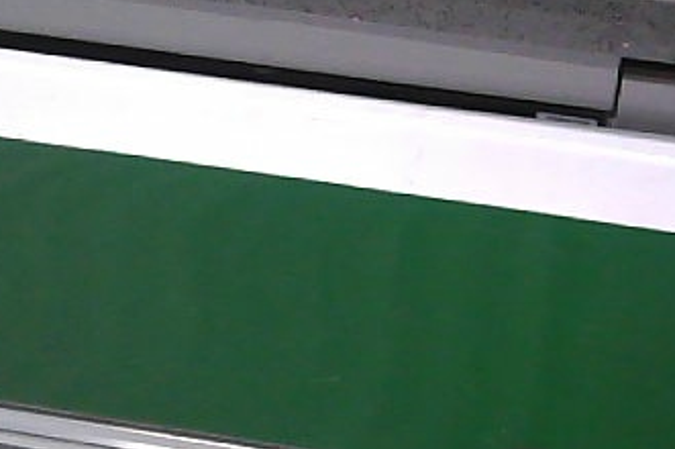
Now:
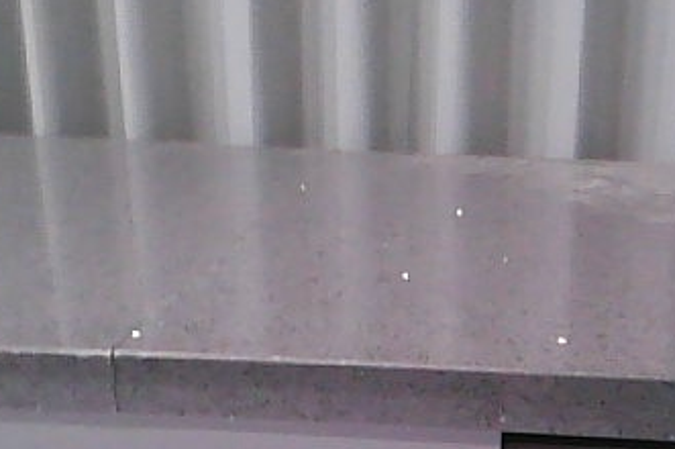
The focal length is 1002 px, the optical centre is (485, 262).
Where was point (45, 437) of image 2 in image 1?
[178, 23]
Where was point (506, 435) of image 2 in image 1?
[626, 61]
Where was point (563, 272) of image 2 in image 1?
out of view
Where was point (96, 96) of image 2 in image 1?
out of view
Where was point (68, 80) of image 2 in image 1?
out of view
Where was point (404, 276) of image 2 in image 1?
out of view
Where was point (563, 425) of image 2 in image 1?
out of view
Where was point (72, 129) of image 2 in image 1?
out of view
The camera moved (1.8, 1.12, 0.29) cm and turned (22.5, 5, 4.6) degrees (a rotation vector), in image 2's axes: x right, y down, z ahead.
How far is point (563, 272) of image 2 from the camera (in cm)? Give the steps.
Match in image 1: out of view, so can't triangulate
Depth by eye ≈ 76.6 cm
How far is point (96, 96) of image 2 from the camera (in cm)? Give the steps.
Match in image 1: out of view, so can't triangulate
Depth by eye ≈ 112.7 cm
